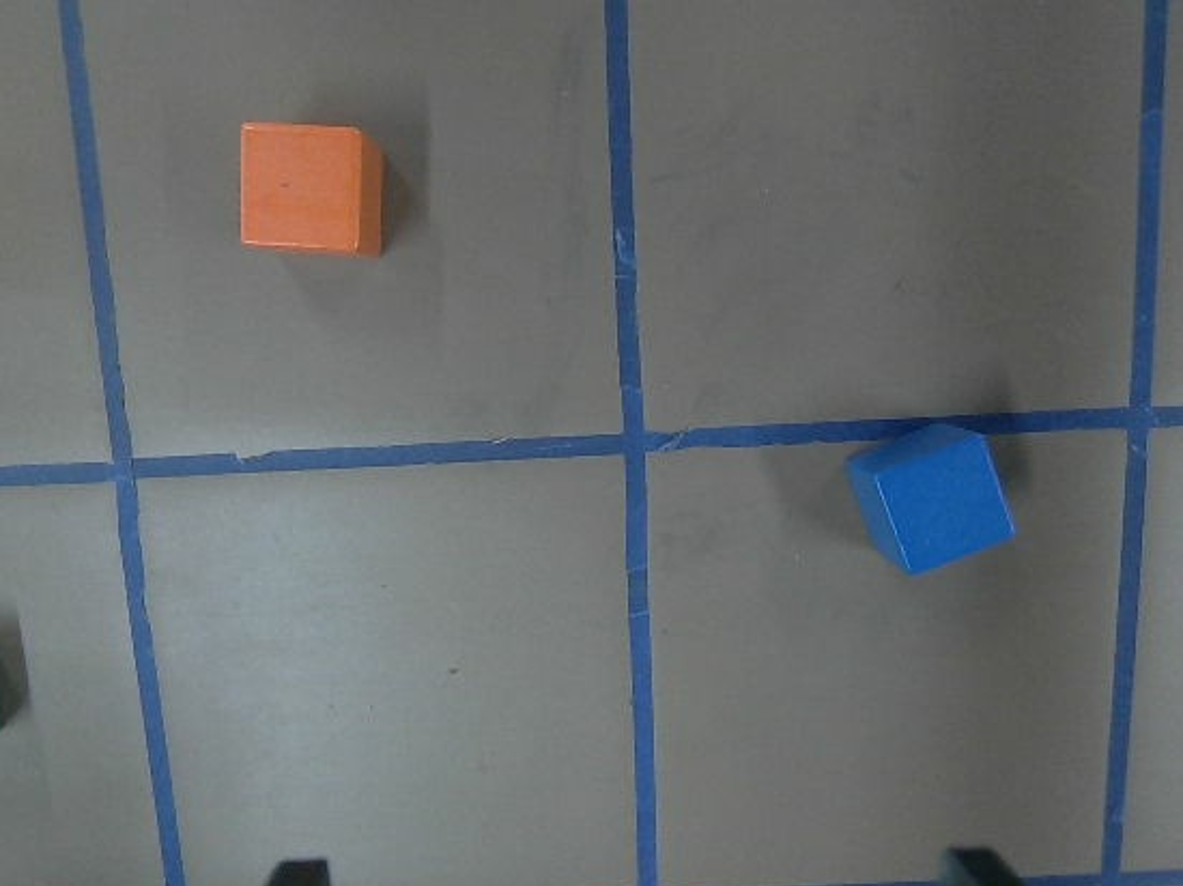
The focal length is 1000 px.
1. Depth of the blue block from the viewer (meters)? A rough figure will do. Just the number.
0.42
2. What's the actual width across the blue block (meters)? A rough figure will do. Just the number.
0.06
